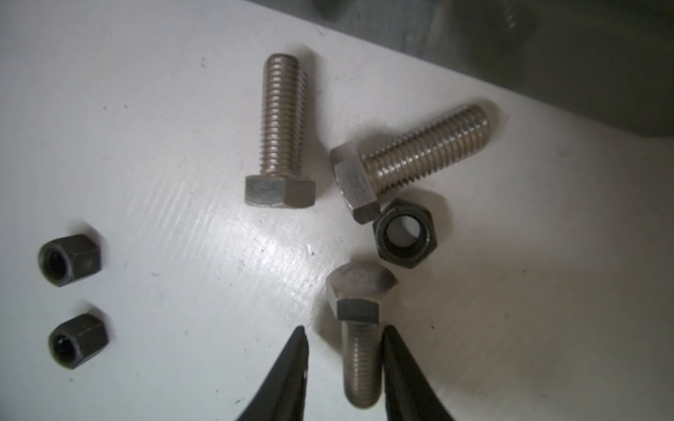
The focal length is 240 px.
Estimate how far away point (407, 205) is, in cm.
8.2
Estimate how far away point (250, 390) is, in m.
0.111
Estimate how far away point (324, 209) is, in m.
0.096
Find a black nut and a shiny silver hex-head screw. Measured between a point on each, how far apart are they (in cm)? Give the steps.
Black nut: at (405, 256), depth ≈ 8.5 cm
Shiny silver hex-head screw: at (275, 189), depth ≈ 7.7 cm
Offset in the image plane ≈ 5.0 cm
Depth offset = 8.5 - 7.7 = 0.8 cm
Distance = √(offset in the image plane² + depth offset²) = √(5.0² + 0.8²) = 5.1 cm
